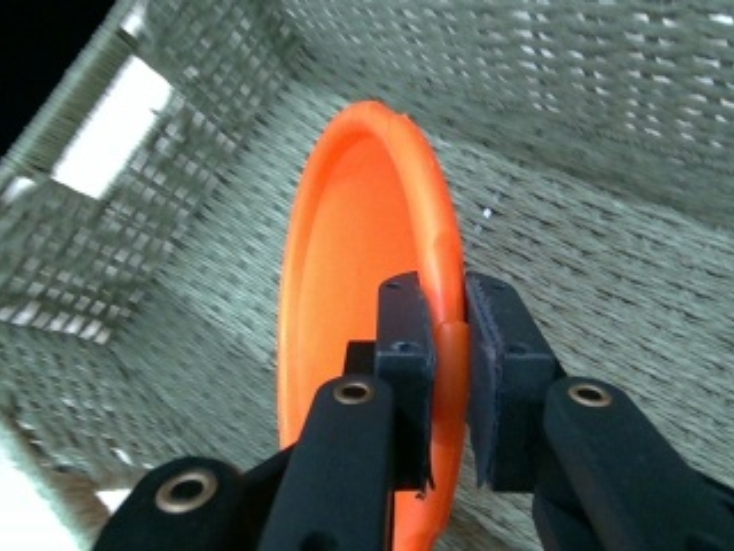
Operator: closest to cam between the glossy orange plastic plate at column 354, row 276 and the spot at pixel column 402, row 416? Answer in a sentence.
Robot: Between the glossy orange plastic plate at column 354, row 276 and the spot at pixel column 402, row 416, the one more in the foreground is the spot at pixel column 402, row 416.
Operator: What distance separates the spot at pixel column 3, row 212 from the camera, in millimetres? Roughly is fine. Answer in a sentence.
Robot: From where the picture was taken, the spot at pixel column 3, row 212 is about 262 millimeters away.
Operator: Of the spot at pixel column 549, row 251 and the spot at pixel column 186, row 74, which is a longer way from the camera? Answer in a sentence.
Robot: Between the spot at pixel column 186, row 74 and the spot at pixel column 549, row 251, the one that lies farther from the camera is the spot at pixel column 186, row 74.
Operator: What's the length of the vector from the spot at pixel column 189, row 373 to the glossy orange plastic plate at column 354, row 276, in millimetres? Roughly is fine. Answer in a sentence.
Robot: The distance separating the spot at pixel column 189, row 373 and the glossy orange plastic plate at column 354, row 276 is roughly 156 millimeters.
